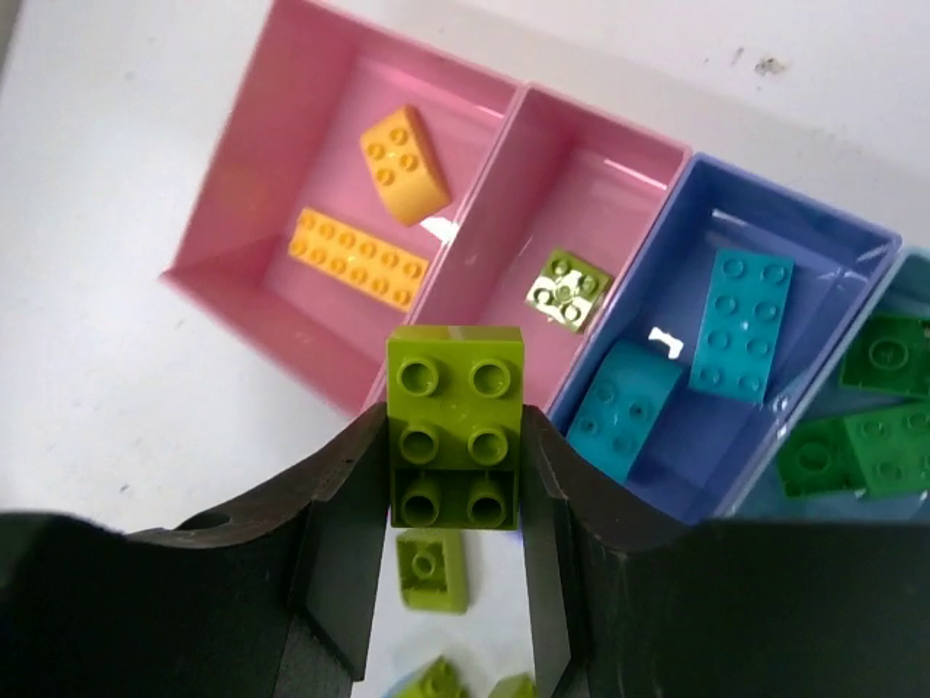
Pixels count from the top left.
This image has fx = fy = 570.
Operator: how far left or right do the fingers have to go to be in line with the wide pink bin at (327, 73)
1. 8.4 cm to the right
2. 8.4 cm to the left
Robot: 2. 8.4 cm to the left
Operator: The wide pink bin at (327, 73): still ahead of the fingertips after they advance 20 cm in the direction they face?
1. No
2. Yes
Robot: 2. Yes
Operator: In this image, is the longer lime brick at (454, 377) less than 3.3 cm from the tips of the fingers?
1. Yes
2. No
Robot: 1. Yes
